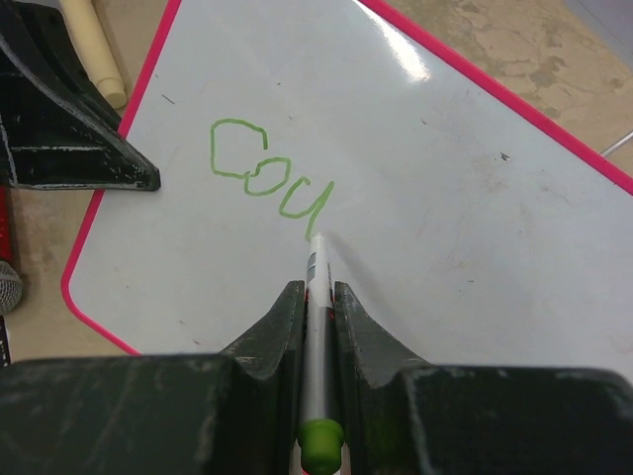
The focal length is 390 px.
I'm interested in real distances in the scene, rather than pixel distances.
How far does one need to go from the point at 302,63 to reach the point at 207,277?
14.4 cm

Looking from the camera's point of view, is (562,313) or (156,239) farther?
(156,239)

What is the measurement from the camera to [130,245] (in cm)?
26.0

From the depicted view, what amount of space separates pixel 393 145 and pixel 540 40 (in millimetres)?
371

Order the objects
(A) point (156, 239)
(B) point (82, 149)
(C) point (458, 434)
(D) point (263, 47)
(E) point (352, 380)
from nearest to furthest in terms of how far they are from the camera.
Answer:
(C) point (458, 434) < (E) point (352, 380) < (D) point (263, 47) < (B) point (82, 149) < (A) point (156, 239)

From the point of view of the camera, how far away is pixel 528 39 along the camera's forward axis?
0.45 metres

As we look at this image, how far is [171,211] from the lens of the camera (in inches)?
9.68

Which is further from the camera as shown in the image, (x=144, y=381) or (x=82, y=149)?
(x=82, y=149)

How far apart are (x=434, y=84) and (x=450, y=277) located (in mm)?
102

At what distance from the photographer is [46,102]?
21.0 cm

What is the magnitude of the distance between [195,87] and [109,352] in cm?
26.7

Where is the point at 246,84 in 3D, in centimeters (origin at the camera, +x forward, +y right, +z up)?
(21.1, -4.2, 8.7)

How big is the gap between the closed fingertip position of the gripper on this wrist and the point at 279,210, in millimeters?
93

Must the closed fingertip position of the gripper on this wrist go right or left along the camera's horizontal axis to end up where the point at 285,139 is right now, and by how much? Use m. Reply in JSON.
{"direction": "left", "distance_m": 0.020}

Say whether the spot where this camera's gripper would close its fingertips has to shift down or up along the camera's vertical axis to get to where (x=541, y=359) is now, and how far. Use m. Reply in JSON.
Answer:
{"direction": "down", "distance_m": 0.048}

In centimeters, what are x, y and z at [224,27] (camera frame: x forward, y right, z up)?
(20.4, -5.3, 11.4)

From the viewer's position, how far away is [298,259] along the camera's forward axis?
0.24m

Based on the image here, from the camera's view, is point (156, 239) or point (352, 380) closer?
point (352, 380)

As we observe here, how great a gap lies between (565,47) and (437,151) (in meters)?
0.37

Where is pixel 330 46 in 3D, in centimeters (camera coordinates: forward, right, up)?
(19.5, 0.3, 9.9)

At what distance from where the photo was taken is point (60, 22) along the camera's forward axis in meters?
0.23

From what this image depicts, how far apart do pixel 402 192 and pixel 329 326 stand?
4.50 inches

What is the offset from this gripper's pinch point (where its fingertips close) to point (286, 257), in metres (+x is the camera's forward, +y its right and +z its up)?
(0.090, -0.022, 0.009)

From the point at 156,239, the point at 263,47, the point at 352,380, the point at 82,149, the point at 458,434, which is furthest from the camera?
the point at 156,239

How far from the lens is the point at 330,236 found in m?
0.23

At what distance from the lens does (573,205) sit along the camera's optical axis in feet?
0.62

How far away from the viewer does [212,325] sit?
265 mm
